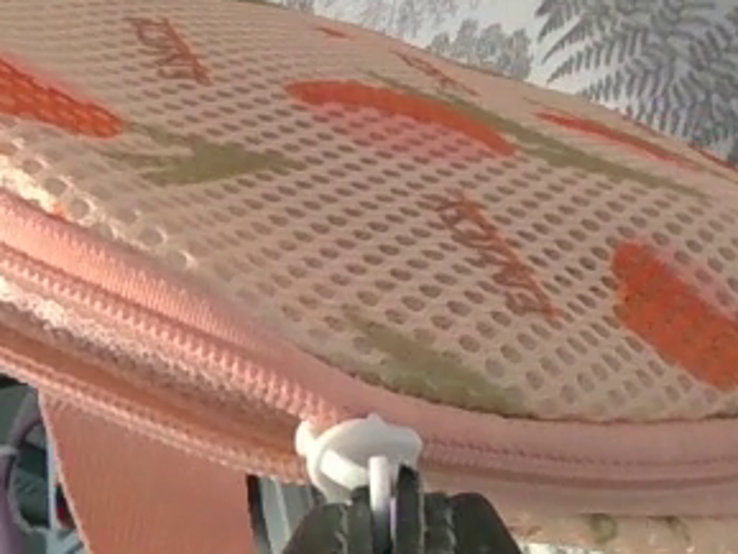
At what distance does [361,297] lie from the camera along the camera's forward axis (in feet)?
0.402

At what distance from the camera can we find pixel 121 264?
11.3 centimetres

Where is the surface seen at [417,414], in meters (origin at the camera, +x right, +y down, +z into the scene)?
(0.005, 0.013, 0.108)

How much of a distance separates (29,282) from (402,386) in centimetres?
4.0

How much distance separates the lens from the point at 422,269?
13.0 centimetres

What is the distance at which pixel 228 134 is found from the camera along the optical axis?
0.468 feet

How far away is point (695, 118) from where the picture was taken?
15.53 inches

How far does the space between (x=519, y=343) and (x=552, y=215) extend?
32 millimetres

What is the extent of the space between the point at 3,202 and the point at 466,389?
5.3cm

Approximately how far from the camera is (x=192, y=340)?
0.364 ft

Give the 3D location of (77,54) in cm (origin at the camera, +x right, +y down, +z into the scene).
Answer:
(-4.0, -3.1, 14.9)

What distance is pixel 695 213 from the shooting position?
0.544 feet

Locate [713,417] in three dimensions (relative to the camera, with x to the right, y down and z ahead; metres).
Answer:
(0.040, 0.016, 0.130)

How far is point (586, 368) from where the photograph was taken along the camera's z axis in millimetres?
126

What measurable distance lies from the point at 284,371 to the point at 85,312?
0.074ft

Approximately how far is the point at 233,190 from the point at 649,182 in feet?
0.237

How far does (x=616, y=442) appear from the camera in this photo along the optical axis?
4.71 inches
